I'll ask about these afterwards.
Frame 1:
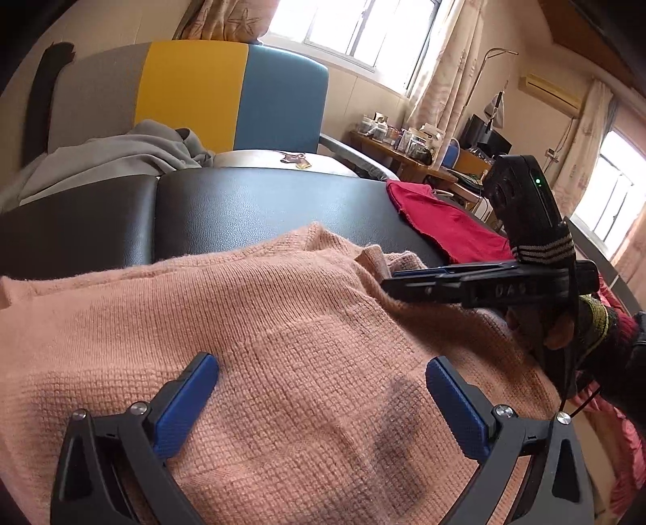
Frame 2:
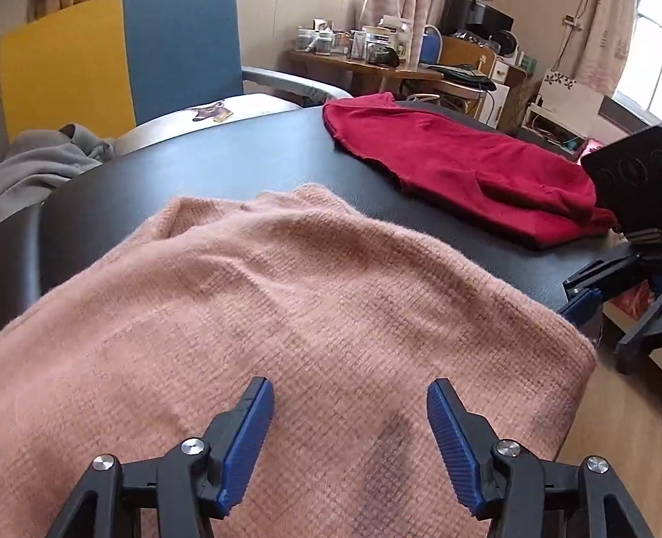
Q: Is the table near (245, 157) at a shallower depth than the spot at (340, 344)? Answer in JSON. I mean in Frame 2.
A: {"estimate": false}
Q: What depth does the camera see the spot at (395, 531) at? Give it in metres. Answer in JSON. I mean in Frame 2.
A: {"estimate_m": 0.088}
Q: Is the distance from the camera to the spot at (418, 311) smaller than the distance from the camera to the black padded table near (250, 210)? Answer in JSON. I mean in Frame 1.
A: {"estimate": true}
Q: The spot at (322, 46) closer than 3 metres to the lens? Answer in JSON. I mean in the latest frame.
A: {"estimate": true}
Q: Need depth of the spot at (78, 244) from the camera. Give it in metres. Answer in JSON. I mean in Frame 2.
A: {"estimate_m": 0.238}
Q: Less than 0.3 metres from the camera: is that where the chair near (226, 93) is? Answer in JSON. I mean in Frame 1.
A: {"estimate": false}
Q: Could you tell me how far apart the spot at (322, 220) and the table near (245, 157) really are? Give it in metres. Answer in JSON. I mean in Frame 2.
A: {"estimate_m": 0.230}
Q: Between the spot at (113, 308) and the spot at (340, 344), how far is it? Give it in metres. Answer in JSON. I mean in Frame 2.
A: {"estimate_m": 0.131}
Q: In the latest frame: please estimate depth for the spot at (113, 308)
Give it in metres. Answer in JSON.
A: {"estimate_m": 0.153}
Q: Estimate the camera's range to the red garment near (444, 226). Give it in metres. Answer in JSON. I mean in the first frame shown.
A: {"estimate_m": 0.447}
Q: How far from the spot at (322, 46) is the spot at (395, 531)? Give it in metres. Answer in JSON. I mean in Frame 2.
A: {"estimate_m": 1.528}
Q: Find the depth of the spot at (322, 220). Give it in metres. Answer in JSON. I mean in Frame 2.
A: {"estimate_m": 0.195}
